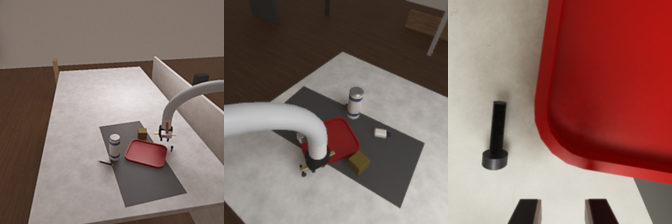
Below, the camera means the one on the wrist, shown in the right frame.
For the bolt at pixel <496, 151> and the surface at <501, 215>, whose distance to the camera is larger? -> Looks like the surface at <501, 215>.
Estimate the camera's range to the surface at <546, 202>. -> It's 12.9cm away.
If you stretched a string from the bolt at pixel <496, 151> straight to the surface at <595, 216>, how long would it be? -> That's roughly 6.6cm.
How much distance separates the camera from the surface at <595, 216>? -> Depth: 8.0cm.
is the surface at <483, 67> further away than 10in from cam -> no
